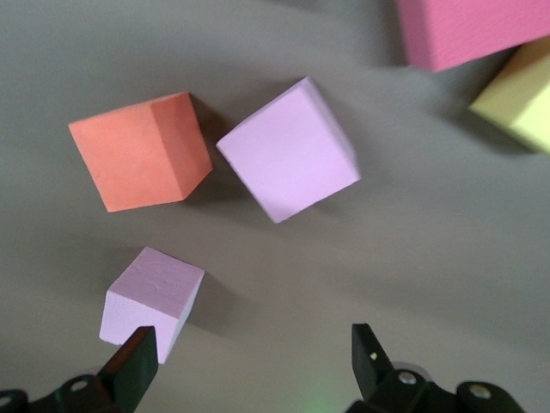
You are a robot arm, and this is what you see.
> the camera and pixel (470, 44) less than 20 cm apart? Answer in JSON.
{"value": true}
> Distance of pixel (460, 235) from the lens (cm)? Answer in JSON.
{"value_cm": 26}
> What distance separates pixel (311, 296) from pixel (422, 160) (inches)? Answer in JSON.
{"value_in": 6}
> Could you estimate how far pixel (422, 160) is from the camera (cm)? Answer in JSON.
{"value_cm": 24}
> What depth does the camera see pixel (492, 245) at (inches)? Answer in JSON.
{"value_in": 10}
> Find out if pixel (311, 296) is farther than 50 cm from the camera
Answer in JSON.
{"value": false}
